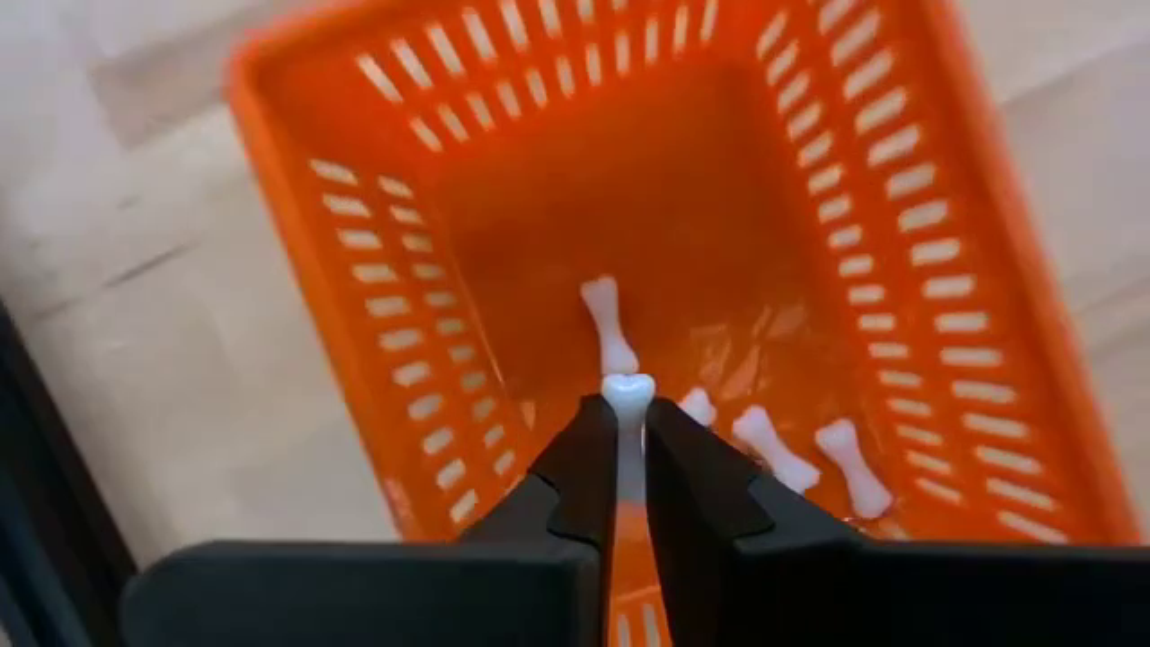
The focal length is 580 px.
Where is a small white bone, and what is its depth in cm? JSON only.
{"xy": [760, 425], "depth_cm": 14.5}
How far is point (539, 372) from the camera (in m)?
0.15
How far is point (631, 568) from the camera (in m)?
0.14
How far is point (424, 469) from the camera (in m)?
0.10
